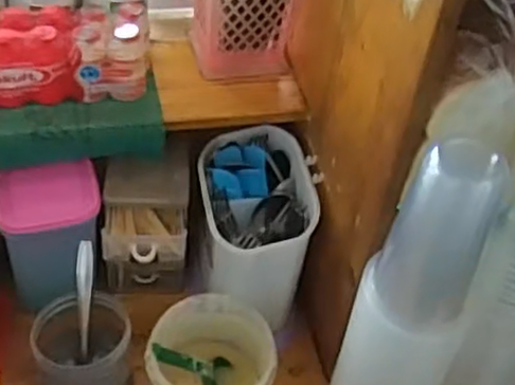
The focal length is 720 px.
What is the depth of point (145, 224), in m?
0.738
